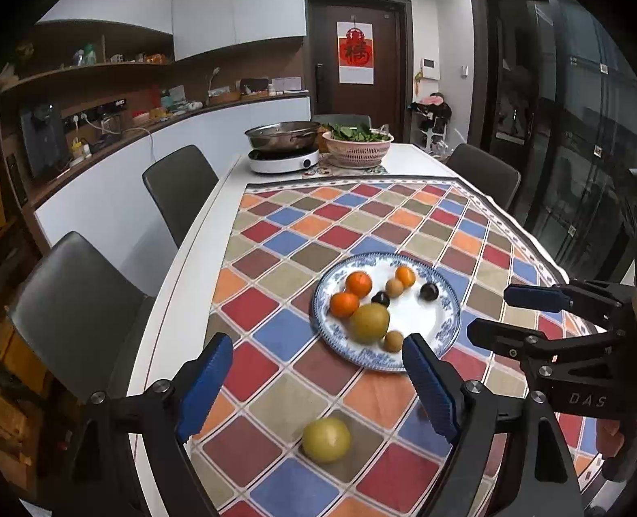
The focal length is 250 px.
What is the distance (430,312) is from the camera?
0.34 meters

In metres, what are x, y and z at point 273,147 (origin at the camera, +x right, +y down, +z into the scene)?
(-0.146, -0.361, 0.746)

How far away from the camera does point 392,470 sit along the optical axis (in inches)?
7.03

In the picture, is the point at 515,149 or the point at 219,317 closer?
the point at 219,317

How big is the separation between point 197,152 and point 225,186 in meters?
0.29

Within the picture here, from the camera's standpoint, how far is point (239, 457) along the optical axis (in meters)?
0.19

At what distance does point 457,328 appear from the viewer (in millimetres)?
297

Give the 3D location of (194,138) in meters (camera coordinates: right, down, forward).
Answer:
(-0.904, -0.886, 1.510)

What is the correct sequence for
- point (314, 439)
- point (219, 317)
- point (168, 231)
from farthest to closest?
point (168, 231)
point (219, 317)
point (314, 439)

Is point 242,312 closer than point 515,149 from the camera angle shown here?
Yes

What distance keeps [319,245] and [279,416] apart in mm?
315

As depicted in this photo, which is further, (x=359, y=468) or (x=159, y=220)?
(x=159, y=220)

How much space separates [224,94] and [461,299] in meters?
2.11

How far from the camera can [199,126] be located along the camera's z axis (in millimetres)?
1591

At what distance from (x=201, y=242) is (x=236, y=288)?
190mm

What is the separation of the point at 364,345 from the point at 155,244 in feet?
3.89

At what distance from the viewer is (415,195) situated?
65.0 centimetres

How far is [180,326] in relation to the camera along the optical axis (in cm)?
33.4

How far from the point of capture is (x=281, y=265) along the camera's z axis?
1.427 ft

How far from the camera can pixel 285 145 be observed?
2.413 feet

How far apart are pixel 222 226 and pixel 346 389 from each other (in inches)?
17.78

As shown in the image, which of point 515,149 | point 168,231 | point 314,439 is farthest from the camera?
point 515,149

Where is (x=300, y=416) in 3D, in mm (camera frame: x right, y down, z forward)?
(-20, 174, 236)
